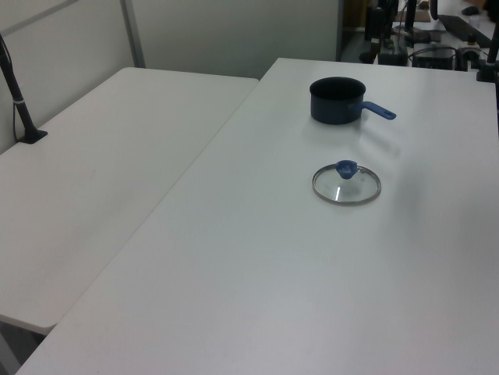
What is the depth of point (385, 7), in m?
1.009
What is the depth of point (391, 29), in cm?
111.2
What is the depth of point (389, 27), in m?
1.112
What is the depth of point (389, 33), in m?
1.120
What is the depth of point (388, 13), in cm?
102.8
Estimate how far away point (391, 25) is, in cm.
110.7
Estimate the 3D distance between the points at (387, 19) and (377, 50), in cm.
6.6
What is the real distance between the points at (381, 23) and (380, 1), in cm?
5.0
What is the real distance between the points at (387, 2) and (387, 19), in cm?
3.3
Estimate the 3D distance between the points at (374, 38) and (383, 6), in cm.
6.6
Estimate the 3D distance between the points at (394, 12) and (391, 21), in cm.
3.6
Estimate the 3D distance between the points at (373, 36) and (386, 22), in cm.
4.5
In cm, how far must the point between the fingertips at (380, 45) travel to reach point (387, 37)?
4.4
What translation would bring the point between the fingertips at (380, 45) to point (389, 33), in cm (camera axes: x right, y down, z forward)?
2.7, -3.5, 1.7
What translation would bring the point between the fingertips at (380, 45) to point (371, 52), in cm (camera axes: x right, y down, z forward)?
-2.8, 2.5, -3.2
